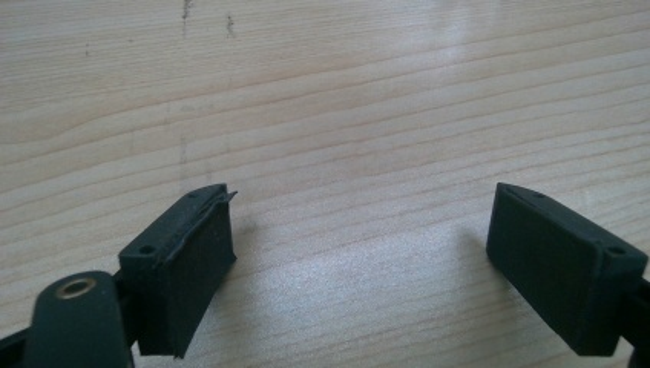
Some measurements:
If I'm looking through this camera, how far away is the point at (16, 135)?
A. 1.262m
B. 0.280m
C. 0.132m
D. 0.594m
Answer: C. 0.132m
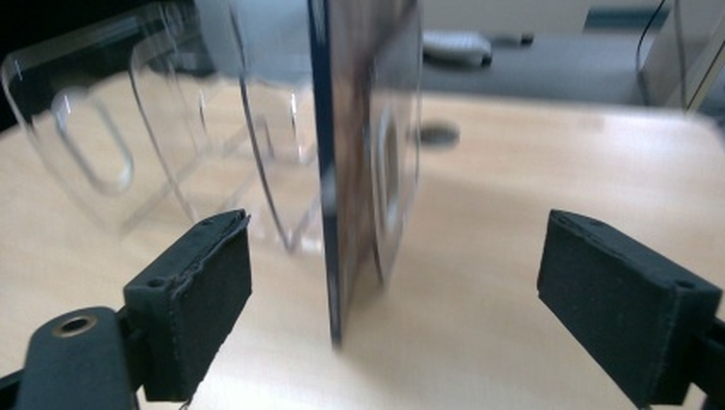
If I'm looking through this camera, how far away is the point at (585, 84)?
A. 0.805m
B. 1.569m
Answer: B. 1.569m
